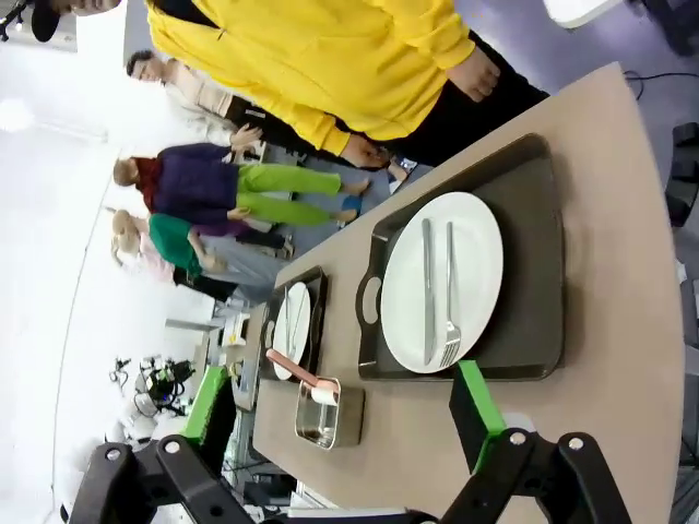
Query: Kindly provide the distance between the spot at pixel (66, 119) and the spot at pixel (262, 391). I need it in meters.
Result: 4.52 m
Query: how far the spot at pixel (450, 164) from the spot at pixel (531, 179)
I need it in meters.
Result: 0.18 m
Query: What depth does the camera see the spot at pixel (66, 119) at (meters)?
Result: 3.62 m
